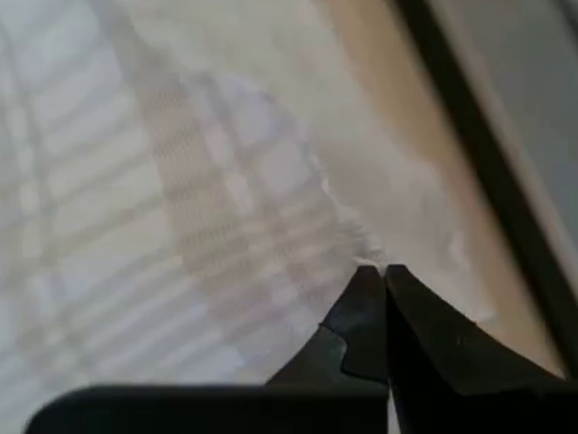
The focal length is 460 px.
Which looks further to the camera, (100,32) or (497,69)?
(497,69)

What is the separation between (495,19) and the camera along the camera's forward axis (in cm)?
138.0

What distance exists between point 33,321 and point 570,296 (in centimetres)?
28.9

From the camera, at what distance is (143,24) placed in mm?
288

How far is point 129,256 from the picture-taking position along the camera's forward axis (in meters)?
0.244

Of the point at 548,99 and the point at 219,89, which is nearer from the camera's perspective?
the point at 219,89

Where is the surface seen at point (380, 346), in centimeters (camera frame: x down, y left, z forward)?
(1.9, -1.3, 6.6)

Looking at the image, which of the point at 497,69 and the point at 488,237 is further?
the point at 497,69

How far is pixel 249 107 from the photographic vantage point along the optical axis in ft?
0.914

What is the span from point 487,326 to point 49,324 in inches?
8.98

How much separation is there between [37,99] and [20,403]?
6.08 inches

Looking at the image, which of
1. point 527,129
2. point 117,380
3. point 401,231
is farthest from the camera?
point 527,129

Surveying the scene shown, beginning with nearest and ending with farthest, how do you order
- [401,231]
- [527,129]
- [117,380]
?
1. [117,380]
2. [401,231]
3. [527,129]

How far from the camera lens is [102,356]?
0.745 ft

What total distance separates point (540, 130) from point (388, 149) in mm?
1199

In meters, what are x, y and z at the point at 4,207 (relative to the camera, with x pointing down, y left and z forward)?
(-0.005, 0.139, 0.244)

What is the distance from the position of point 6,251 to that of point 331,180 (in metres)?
0.169

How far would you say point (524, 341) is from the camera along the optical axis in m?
0.257

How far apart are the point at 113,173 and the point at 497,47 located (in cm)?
139.7

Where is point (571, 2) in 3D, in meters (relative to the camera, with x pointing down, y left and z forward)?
(-0.729, -0.956, 1.458)

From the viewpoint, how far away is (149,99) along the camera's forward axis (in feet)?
0.888

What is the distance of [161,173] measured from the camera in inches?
10.22

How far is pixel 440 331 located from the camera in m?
0.070
